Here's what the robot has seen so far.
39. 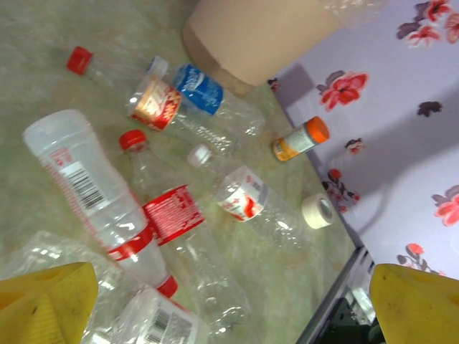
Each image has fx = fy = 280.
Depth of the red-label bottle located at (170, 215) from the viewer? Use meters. Approximately 0.288 m
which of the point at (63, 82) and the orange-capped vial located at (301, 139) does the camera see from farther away The orange-capped vial located at (301, 139)
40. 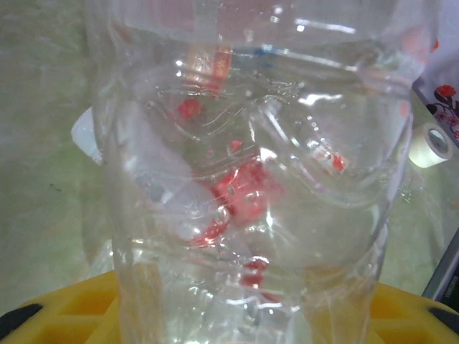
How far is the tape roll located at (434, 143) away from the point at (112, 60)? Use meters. Approximately 0.477 m
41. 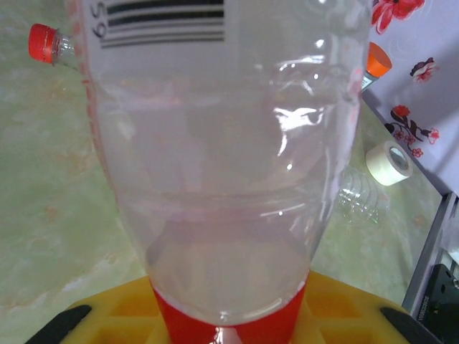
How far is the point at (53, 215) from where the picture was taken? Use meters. Approximately 0.218 m
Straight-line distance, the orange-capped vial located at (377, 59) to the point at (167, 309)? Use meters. Approximately 0.445 m
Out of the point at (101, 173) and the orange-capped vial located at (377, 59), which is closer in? The point at (101, 173)
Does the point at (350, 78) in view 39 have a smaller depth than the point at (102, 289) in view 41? No
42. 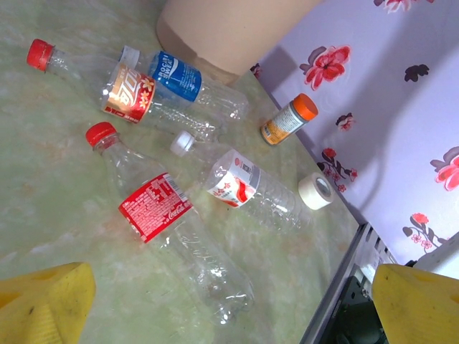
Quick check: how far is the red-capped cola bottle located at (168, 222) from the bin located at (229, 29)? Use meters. Approximately 0.330 m
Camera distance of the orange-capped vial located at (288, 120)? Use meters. Approximately 0.528 m
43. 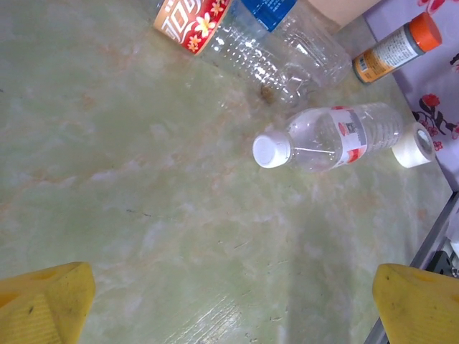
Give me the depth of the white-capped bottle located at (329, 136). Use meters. Approximately 0.264 m
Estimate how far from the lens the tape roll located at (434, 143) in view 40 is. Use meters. Approximately 0.441 m
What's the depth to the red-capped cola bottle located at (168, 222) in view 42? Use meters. Approximately 0.267 m
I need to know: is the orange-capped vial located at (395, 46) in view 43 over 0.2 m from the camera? Yes
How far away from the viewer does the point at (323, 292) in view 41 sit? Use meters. Approximately 0.070 m
